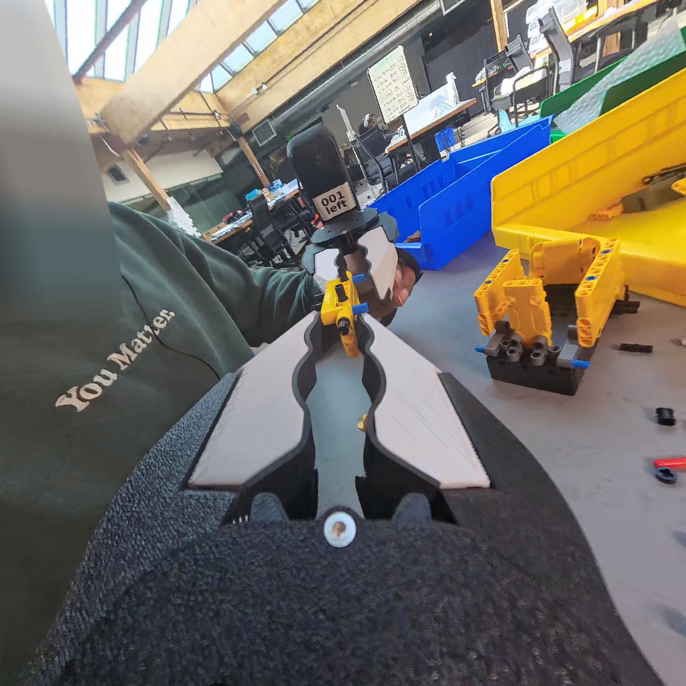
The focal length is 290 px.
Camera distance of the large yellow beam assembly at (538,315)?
Roughly 195 millimetres
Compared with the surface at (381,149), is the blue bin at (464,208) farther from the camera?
Nope
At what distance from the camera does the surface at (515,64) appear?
Roughly 3214 millimetres
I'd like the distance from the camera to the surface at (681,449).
Roughly 152 millimetres
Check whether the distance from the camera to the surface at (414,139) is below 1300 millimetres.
Nope
